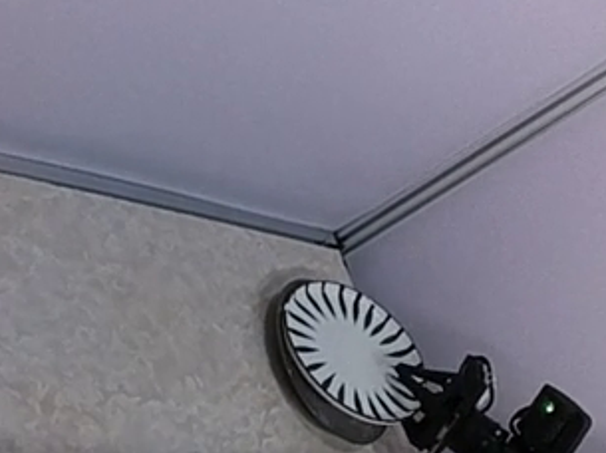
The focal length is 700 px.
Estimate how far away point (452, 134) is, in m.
0.904
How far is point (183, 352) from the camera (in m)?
0.667
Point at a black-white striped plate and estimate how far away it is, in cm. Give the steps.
Pixel: (346, 342)
Endpoints: (293, 291), (413, 411)
Span in the image = sqrt((413 - 293)^2 + (411 - 291)^2) = 170 px
Physical span ≈ 20.6 cm
Distance = focal length * physical span / span in the image = 700 * 20.6 / 170 = 84.8 cm
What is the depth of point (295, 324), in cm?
78.2
